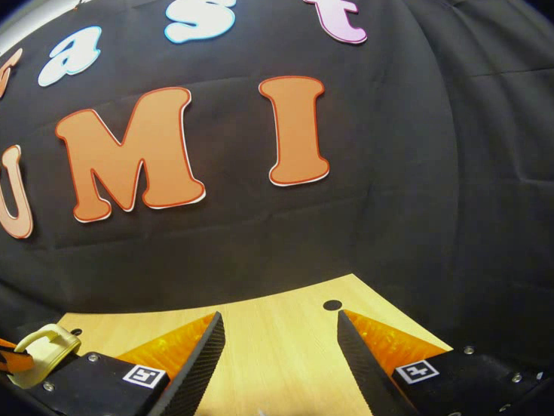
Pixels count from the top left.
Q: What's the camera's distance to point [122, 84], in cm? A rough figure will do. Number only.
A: 41
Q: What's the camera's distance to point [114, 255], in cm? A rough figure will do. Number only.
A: 53
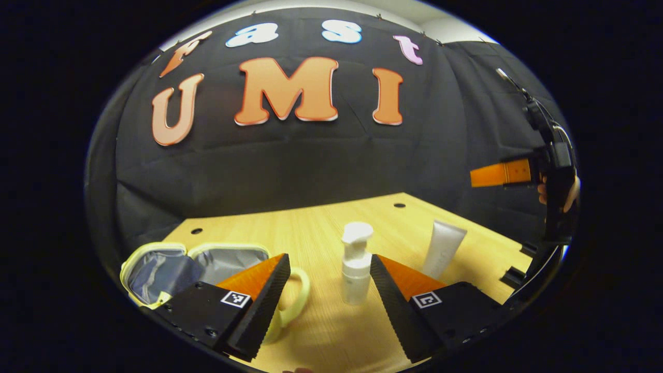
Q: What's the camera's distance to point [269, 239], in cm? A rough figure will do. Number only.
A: 46
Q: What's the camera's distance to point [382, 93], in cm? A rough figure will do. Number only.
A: 56
